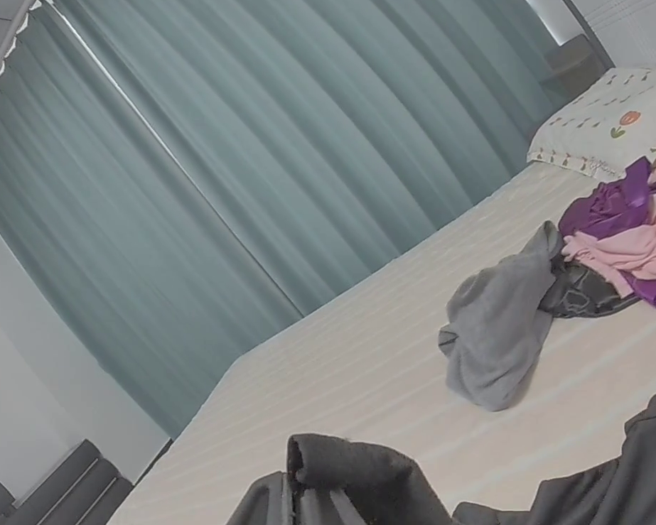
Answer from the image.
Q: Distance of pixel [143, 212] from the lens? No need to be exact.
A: 1.9 metres.
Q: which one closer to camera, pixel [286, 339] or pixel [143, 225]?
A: Pixel [286, 339].
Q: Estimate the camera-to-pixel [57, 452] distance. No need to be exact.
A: 1.9 metres.
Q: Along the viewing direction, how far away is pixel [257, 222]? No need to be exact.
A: 1.8 metres.
